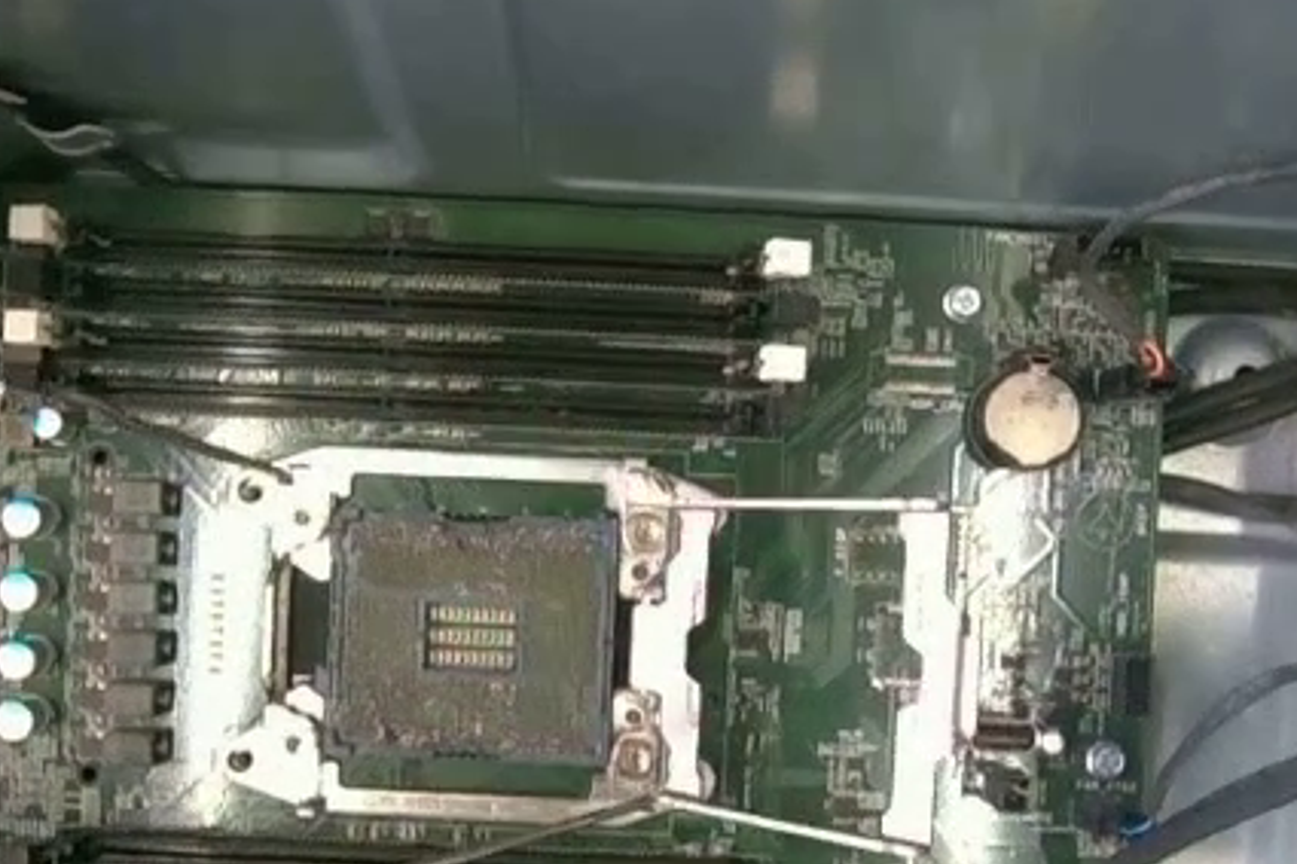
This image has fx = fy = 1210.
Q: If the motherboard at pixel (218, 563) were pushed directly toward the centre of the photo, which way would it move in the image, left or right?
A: Right.
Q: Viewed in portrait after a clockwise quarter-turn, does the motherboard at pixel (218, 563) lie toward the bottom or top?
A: Top.
